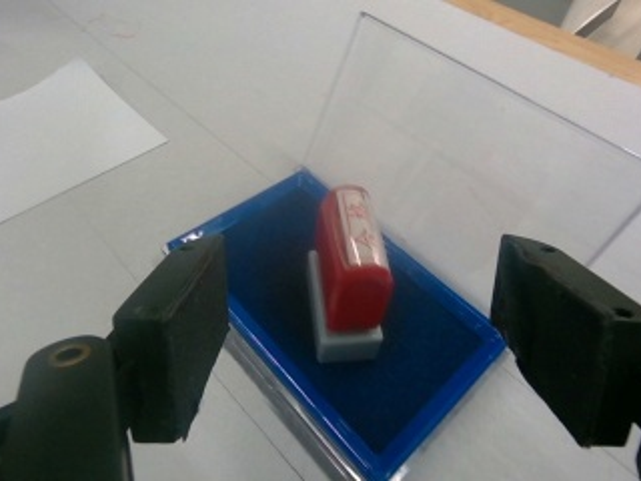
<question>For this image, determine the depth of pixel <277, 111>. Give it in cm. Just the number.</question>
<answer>29.5</answer>
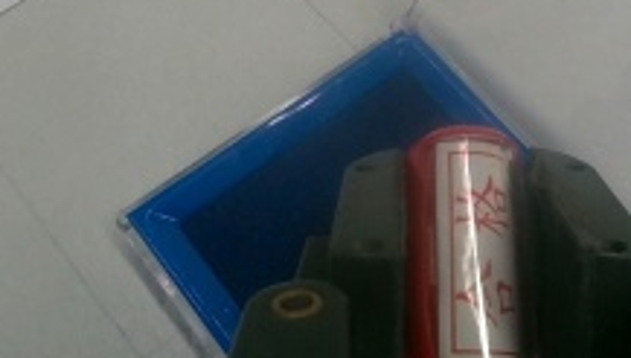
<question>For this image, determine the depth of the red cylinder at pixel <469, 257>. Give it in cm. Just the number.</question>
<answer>9.1</answer>
